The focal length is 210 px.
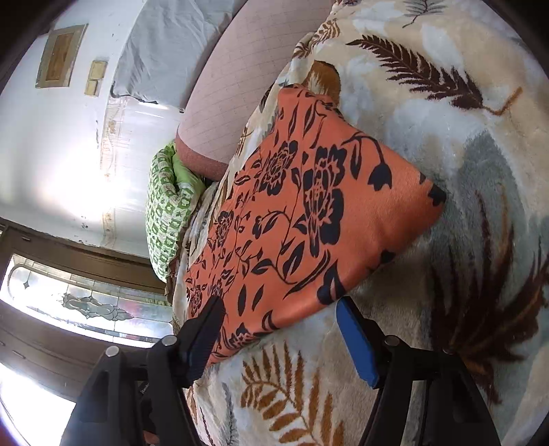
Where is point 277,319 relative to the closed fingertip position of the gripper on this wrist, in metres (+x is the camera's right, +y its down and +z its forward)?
(-0.002, 0.020, 0.017)

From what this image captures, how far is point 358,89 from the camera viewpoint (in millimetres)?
158

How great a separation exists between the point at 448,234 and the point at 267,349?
0.607 feet

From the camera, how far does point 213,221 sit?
522mm

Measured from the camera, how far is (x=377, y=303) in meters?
0.111

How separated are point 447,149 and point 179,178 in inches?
28.17

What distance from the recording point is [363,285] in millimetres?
123

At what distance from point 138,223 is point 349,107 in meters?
1.304

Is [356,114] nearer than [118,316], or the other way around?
[356,114]

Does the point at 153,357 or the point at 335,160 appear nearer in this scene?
the point at 153,357

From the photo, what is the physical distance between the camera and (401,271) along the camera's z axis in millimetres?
103

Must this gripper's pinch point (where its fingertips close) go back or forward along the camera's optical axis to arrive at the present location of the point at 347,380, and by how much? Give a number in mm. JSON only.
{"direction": "back", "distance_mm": 20}

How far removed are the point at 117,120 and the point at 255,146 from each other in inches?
30.72

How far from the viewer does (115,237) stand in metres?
1.114

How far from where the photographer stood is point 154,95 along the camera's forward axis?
502 millimetres

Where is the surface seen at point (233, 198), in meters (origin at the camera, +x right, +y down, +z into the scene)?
(-0.076, -0.073, 0.349)

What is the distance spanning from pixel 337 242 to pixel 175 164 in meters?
0.751

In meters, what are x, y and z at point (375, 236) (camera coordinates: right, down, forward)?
(0.045, -0.003, 0.091)

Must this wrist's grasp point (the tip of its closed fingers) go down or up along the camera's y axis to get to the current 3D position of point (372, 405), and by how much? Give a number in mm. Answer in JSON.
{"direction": "down", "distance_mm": 61}

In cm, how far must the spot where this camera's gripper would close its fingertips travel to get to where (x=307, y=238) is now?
4.8

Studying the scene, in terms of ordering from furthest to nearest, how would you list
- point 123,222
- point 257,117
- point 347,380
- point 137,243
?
point 137,243
point 123,222
point 257,117
point 347,380

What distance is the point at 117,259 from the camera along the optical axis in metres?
1.081

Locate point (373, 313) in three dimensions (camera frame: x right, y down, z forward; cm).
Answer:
(5.7, 4.3, 11.2)

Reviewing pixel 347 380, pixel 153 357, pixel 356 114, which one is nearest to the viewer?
pixel 153 357

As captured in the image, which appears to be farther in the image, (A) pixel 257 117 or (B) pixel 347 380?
(A) pixel 257 117

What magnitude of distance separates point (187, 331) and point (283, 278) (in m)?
0.093

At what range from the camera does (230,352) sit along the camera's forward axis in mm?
217
